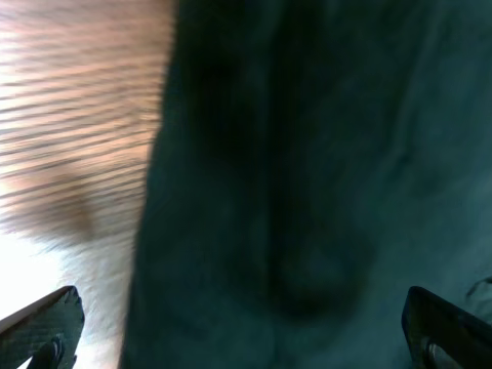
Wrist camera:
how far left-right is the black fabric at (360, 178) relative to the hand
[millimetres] right by 52 mm
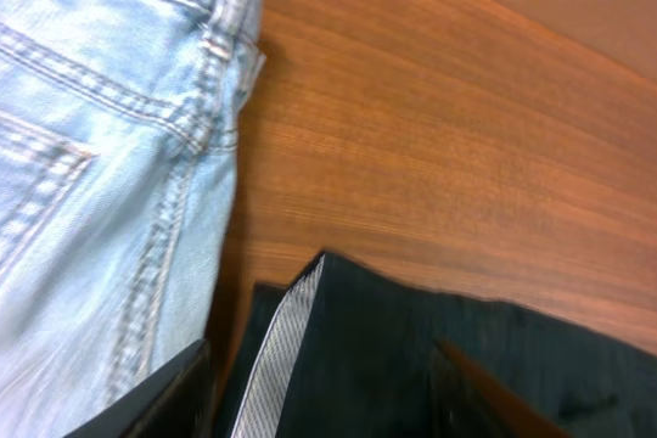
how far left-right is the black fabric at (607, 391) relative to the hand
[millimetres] right by 154 mm
